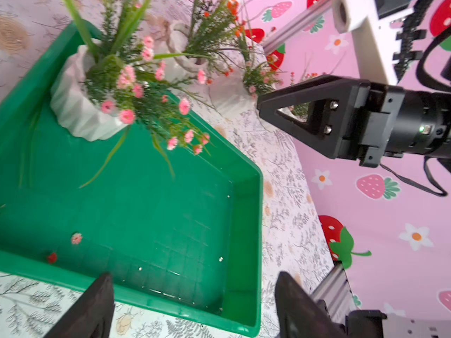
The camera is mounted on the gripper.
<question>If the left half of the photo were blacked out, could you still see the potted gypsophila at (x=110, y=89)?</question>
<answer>no</answer>
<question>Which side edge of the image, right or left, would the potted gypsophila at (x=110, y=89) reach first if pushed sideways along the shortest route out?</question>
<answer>left</answer>
